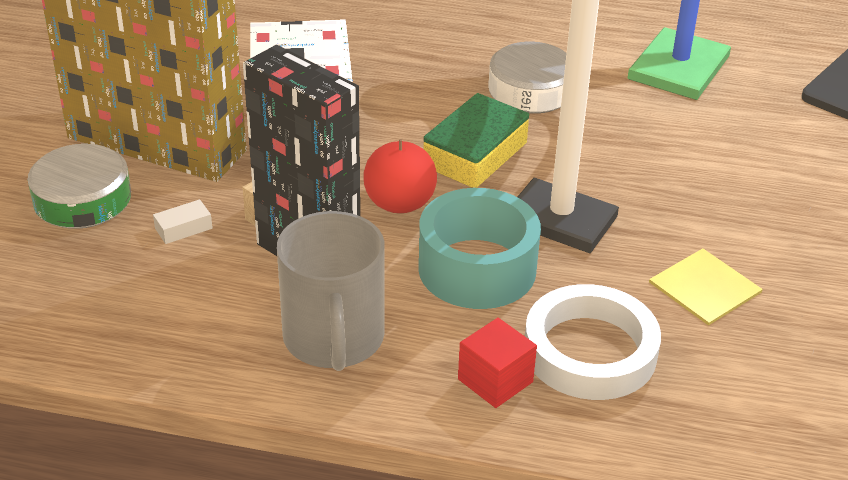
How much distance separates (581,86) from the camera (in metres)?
1.04

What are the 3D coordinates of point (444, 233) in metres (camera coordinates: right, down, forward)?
(0.017, -0.005, 1.102)

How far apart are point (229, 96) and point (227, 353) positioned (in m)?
0.26

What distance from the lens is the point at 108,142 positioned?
120.4cm

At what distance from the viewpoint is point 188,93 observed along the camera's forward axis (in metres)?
1.12

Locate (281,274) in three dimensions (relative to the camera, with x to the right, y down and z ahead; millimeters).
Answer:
(-106, 26, 969)

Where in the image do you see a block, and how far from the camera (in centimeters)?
(182,221), 110.9 centimeters

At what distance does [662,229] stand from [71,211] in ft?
1.67

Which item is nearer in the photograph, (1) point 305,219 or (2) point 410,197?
(1) point 305,219

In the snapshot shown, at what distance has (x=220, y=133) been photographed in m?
1.16

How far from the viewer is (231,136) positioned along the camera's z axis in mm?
1178

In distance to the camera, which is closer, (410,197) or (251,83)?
(251,83)

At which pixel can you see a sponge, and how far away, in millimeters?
(476, 139), 1178 millimeters

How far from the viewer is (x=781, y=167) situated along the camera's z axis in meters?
1.21

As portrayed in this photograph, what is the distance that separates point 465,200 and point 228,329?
0.23m

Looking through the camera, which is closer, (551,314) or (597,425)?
(597,425)

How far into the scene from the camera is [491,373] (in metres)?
0.95

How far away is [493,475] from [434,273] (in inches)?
7.45

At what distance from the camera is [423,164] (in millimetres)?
1118
